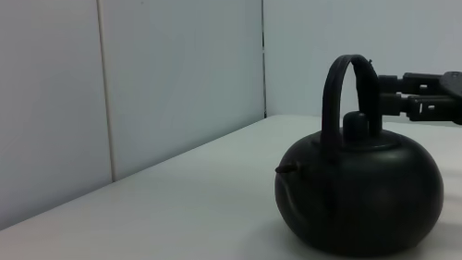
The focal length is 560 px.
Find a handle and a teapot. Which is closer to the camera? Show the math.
Handle: at (368, 81), depth ≈ 48.4 cm
Teapot: at (359, 187), depth ≈ 42.1 cm
Comparison: 42.1 < 48.4
Closer: teapot
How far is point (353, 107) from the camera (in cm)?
94.9
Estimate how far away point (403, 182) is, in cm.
42.4
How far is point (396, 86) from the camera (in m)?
0.504
